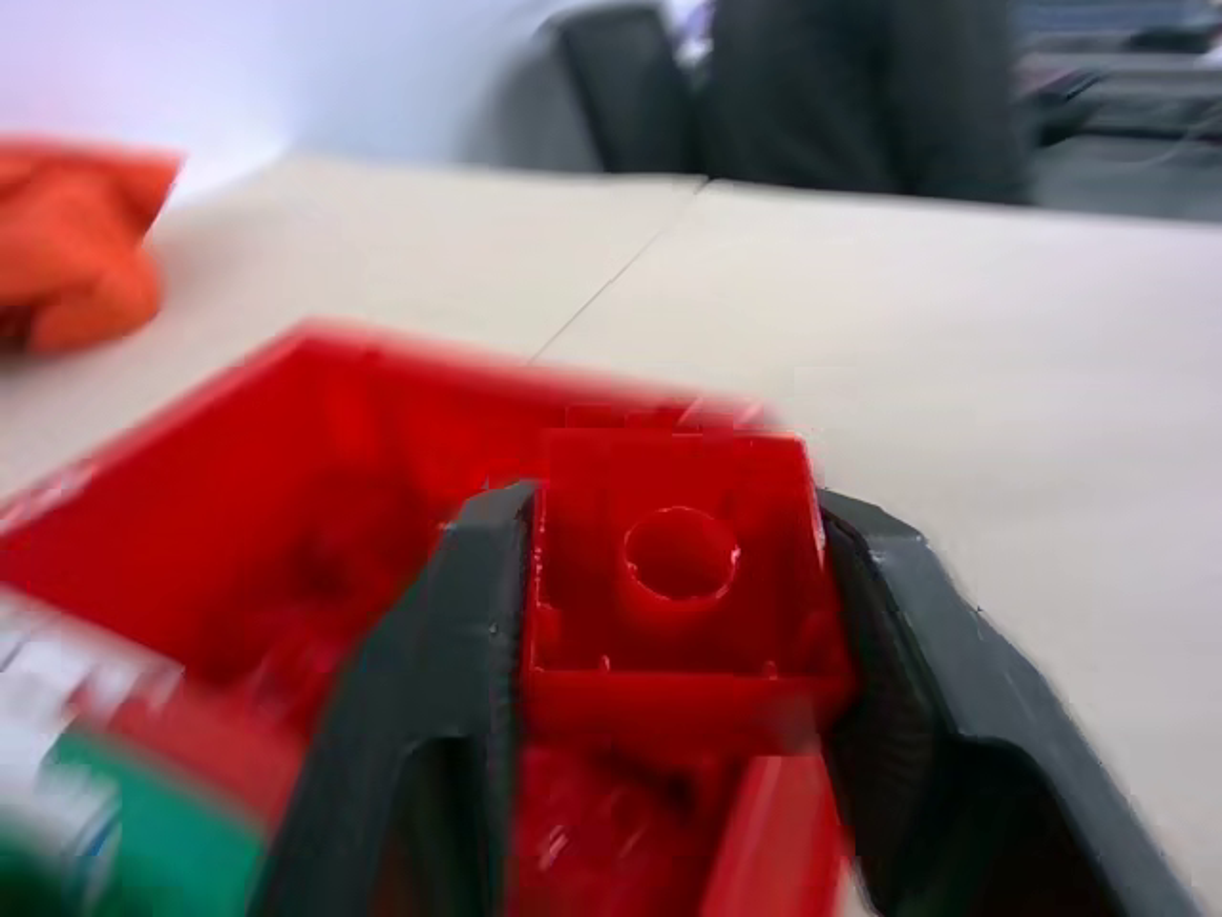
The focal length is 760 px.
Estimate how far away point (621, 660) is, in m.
0.086
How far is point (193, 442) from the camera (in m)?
0.210
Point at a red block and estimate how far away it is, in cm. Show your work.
Position in the image: (671, 574)
Edge pixels: (689, 434), (689, 753)
Size in pixels = 753 - 434 = 319 px
True size ≈ 3.6 cm
Depth = focal length × true size / size in pixels = 760 × 3.6 / 319 = 8.6 cm
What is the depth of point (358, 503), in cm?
24.6
